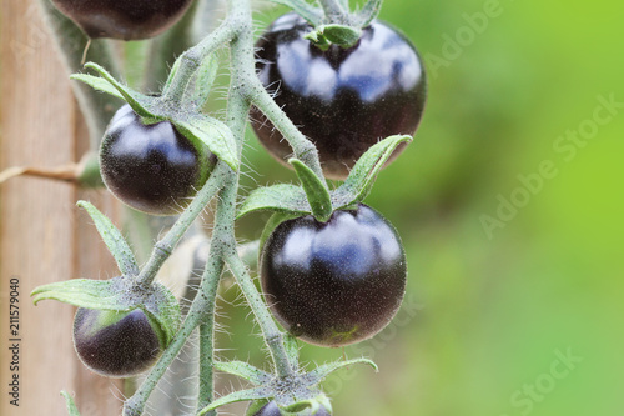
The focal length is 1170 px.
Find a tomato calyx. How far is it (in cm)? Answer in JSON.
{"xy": [318, 189], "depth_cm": 24.5}
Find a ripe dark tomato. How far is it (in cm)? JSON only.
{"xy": [340, 91], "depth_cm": 29.1}
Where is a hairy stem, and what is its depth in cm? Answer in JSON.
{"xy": [262, 317], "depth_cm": 24.1}
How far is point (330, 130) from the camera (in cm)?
29.3
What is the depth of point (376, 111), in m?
0.295
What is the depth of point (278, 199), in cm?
25.3
